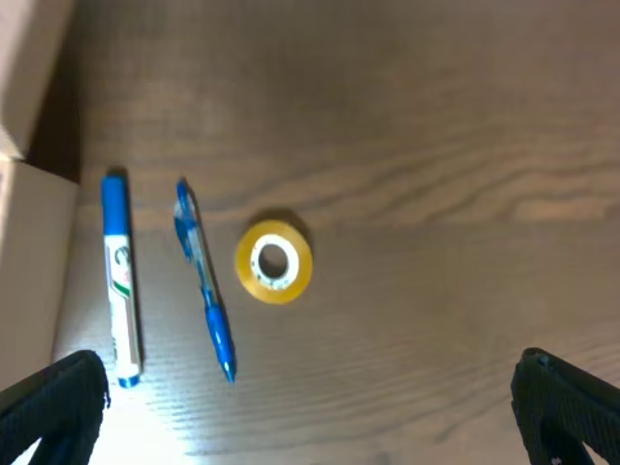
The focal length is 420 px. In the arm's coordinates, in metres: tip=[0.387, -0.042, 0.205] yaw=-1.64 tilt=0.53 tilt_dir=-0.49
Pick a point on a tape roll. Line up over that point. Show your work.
Tape roll: at (274, 289)
Going straight down, the gripper lands at: (236, 293)
Error right in the image ≈ 0.025 m
Error up in the image ≈ 0.004 m
Image right, in the arm's axes = (cos(yaw), sin(yaw)) = (cos(-1.64), sin(-1.64)) = (-0.069, -0.998)
Image up, in the arm's axes = (-sin(yaw), cos(yaw)) = (0.998, -0.069)
Move = error right * image right + error up * image up = 0.025 * (-0.069, -0.998) + 0.004 * (0.998, -0.069) = (0.002, -0.025) m
New position = tip + move = (0.387, -0.042) + (0.002, -0.025) = (0.389, -0.067) m
Distance to move = sqrt(0.002^2 + (-0.025)^2) = 0.025 m
Lined up already (within 0.02 m)? 0.025 >= 0.02, so no
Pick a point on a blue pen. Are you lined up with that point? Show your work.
Blue pen: at (187, 226)
Going straight down, the gripper lands at: (236, 293)
Error right in the image ≈ -0.035 m
Error up in the image ≈ 0.047 m
Image right, in the arm's axes = (cos(yaw), sin(yaw)) = (cos(-1.64), sin(-1.64)) = (-0.069, -0.998)
Image up, in the arm's axes = (-sin(yaw), cos(yaw)) = (0.998, -0.069)
Move = error right * image right + error up * image up = -0.035 * (-0.069, -0.998) + 0.047 * (0.998, -0.069) = (0.049, 0.032) m
New position = tip + move = (0.387, -0.042) + (0.049, 0.032) = (0.436, -0.010) m
Distance to move = sqrt(0.049^2 + 0.032^2) = 0.059 m
Lined up (within 0.02 m)? 0.059 >= 0.02, so no
